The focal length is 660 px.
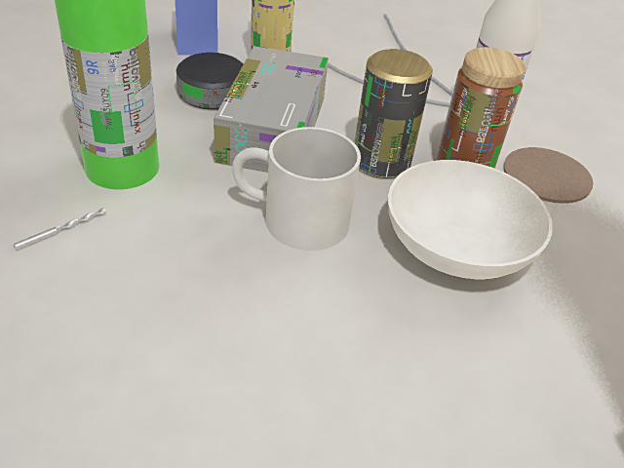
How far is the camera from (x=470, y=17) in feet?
3.451

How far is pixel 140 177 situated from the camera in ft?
2.190

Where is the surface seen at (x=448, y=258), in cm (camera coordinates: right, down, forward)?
(11.5, 2.1, 56.2)

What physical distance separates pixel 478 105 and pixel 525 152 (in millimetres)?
149

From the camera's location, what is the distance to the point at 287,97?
28.10 inches

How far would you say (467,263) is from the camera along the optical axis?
0.559 meters

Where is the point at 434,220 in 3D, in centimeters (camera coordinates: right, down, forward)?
(12.2, -1.3, 66.5)

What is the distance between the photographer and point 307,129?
24.67 inches

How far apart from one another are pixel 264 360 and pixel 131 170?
252 millimetres

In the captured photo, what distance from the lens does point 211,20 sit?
0.856m

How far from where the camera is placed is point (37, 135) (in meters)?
0.722

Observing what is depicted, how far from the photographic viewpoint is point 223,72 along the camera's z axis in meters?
0.787

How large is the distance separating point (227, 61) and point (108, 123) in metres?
0.238

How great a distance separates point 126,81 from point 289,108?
0.178 metres

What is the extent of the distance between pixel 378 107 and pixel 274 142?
123 millimetres

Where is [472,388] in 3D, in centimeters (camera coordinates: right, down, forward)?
(12.6, 12.2, 52.4)

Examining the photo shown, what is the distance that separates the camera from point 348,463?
467mm

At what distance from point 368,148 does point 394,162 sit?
0.031m
